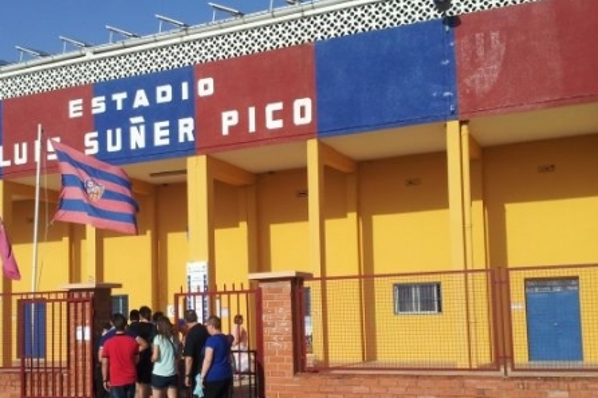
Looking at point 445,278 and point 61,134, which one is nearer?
point 445,278

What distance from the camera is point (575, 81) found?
14838 millimetres

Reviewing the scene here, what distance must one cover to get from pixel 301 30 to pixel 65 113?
612cm

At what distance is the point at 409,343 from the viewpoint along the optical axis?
11877mm

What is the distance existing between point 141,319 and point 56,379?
1.86 m

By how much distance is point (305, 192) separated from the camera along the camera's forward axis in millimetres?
19378

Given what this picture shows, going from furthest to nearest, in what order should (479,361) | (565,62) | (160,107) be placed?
(160,107)
(565,62)
(479,361)

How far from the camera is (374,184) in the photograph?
61.6ft

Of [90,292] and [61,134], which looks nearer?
[90,292]

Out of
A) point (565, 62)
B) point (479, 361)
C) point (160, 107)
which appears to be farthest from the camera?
point (160, 107)

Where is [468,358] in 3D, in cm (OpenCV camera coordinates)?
(232, 219, 1108)

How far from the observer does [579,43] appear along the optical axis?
14.9 meters

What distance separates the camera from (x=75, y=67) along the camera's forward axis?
19.0 m

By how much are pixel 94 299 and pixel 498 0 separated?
9.22m

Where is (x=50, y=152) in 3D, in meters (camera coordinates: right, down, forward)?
(-5.97, -1.13, 19.01)

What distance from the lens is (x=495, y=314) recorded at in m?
10.6

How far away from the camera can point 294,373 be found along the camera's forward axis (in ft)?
36.9

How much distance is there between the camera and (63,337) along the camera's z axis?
504 inches

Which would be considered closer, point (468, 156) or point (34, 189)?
point (468, 156)

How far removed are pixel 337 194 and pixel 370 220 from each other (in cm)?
103

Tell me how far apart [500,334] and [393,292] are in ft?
15.8

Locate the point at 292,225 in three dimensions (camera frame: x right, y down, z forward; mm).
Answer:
(-150, 652, 19517)

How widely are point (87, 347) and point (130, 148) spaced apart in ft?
22.3
